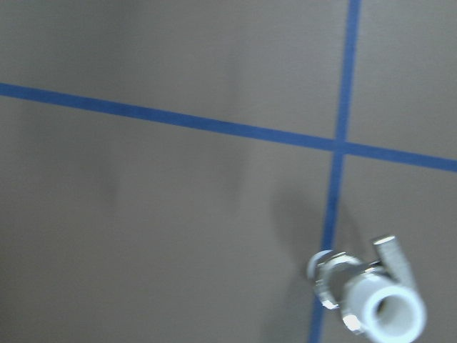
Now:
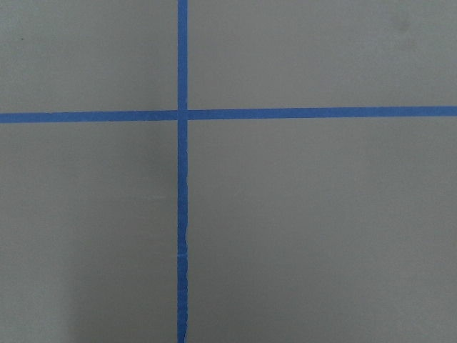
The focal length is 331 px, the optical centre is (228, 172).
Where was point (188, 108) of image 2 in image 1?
out of view
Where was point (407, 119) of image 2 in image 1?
[120, 117]
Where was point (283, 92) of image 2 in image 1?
out of view
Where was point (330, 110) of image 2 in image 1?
[28, 89]
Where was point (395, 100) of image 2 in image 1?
[110, 91]
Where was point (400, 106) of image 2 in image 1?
[114, 99]
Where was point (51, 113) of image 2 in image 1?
out of view
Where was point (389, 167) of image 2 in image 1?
[86, 171]
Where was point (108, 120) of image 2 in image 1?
out of view
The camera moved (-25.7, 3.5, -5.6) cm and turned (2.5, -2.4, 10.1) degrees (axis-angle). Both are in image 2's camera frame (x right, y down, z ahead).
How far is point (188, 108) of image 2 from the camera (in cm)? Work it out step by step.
Same point in image 1: out of view, so can't triangulate
Depth by eye ≈ 33.0 cm
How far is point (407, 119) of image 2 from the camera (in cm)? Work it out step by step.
Same point in image 1: (120, 117)
Lens distortion: small
Without the rotation = (120, 117) rotated by (-2.5, 2.4, -10.1) degrees = (129, 150)
Disparity in x = 129 - 407 = -278 px
Pixels from centre = 129 - 228 = -99 px
Depth = (focal length * move right - pixels from centre * move ahead) / disparity = (331 * (-25.7) - (-99) * (-5.6)) / (-278) = (-8506.7 - 554.4) / (-278) = -9061.1 / (-278) = 32.6 cm
